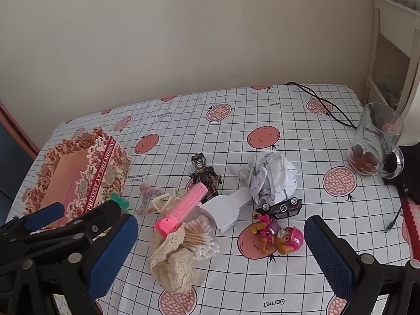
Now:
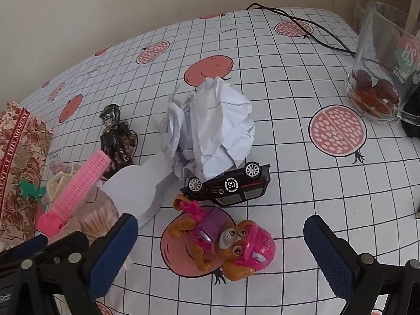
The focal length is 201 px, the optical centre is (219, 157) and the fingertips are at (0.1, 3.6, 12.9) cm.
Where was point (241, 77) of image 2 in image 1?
[285, 145]
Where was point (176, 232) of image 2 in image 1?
[254, 230]
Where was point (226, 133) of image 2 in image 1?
[286, 183]
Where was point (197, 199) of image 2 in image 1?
[267, 214]
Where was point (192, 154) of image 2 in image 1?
[269, 191]
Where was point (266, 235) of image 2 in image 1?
[300, 232]
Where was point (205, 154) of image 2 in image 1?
[277, 192]
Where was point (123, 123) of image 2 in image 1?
[210, 167]
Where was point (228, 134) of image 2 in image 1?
[287, 183]
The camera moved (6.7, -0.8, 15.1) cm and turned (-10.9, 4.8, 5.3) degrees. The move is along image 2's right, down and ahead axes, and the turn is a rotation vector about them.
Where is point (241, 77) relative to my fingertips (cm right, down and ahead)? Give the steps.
In image 1: (285, 145)
Lens distortion: too large to triangulate
Depth ≈ 24.0 cm
Right of the camera ≈ 2.8 cm
Down from the camera ≈ -10.1 cm
Offset = (right, down, depth) - fingertips = (2.8, -10.1, 24.0) - (0.1, 3.6, 12.9) = (2.7, -13.7, 11.1) cm
Would closing now pinch that exact spot? no
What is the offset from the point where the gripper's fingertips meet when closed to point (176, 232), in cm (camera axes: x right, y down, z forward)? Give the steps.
In image 1: (254, 230)
Lens distortion: too large to triangulate
Depth ≈ 14.4 cm
Right of the camera ≈ -3.3 cm
Down from the camera ≈ 5.7 cm
Offset = (right, down, depth) - fingertips = (-3.3, 5.7, 14.4) - (0.1, 3.6, 12.9) = (-3.4, 2.1, 1.5) cm
Would closing now pinch that exact spot? no
